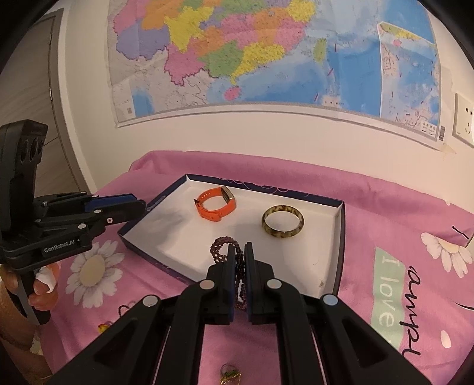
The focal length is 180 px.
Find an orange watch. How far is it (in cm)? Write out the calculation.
Position in the image: (214, 215)
Edge pixels: (200, 215), (231, 192)
Apparent size = sqrt((231 - 200)^2 + (215 - 192)^2) = 39 px
Real size ≈ 6.2 cm
Distance from the camera = focal length * real size / apparent size = 180 * 6.2 / 39 = 28.6 cm
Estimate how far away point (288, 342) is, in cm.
4.7
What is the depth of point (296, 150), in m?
0.33
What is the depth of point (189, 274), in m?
0.21
